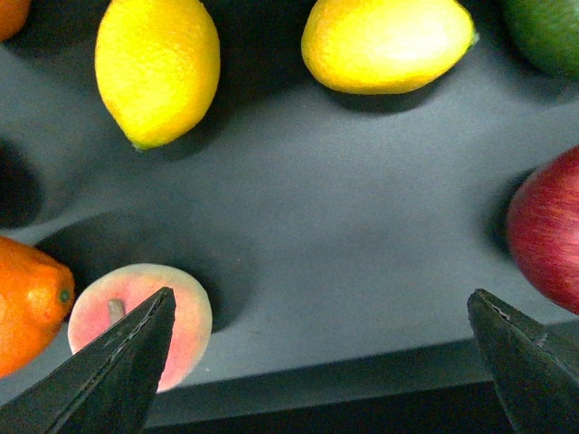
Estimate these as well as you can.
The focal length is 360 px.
measured depth of the green fruit near (x=543, y=31)	15.8 cm.
the red apple near (x=547, y=231) camera depth	14.8 cm.
measured depth of the dark shelf tier near (x=344, y=227)	22.2 cm.
measured depth of the point at (x=356, y=309)	22.4 cm.
the peach near (x=185, y=324) camera depth	20.8 cm.
sensor-to-point at (x=459, y=232) distance	20.7 cm.
